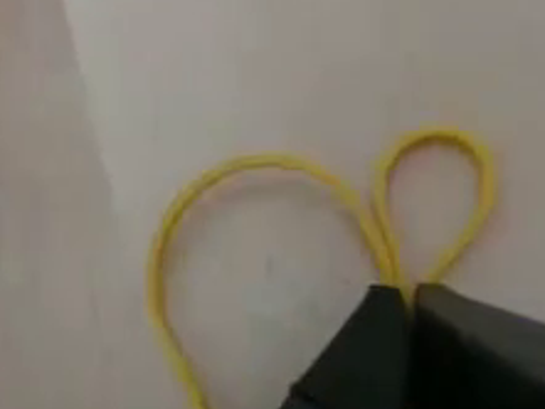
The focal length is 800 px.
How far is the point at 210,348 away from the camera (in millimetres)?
94

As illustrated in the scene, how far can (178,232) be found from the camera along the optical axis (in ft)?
0.32

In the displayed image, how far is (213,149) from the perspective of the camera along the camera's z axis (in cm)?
10.0

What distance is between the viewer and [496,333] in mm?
80

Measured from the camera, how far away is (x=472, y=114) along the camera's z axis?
0.10 metres

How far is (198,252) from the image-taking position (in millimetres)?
97

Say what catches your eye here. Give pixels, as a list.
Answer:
- yellow rubber band (274,240)

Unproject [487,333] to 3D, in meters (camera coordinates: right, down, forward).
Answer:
(0.022, 0.013, 0.080)

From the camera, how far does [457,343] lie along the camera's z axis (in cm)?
8.1

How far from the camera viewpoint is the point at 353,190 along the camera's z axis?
0.10 meters

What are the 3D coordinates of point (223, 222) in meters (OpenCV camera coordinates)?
(-0.006, 0.002, 0.098)
